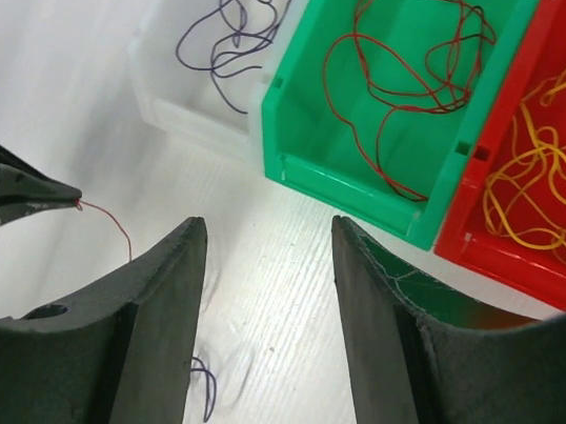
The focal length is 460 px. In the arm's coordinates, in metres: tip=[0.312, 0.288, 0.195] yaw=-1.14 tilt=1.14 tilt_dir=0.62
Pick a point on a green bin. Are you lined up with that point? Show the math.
Green bin: at (354, 205)
Where the gripper would land if lowered vertically: (368, 250)
Offset right in the image ≈ -0.001 m
Offset up in the image ≈ 0.026 m
Image right, in the arm's axes = (cos(yaw), sin(yaw)) = (cos(-1.14), sin(-1.14)) = (0.418, -0.909)
Image up, in the arm's axes = (-sin(yaw), cos(yaw)) = (0.909, 0.418)
Move = offset right * image right + offset up * image up = -0.001 * (0.418, -0.909) + 0.026 * (0.909, 0.418) = (0.023, 0.012) m
New position = tip + move = (0.312, 0.288) + (0.023, 0.012) = (0.335, 0.300) m
Distance to move = sqrt(0.023^2 + 0.012^2) = 0.026 m
Lined up (within 0.02 m)? 0.026 >= 0.02, so no
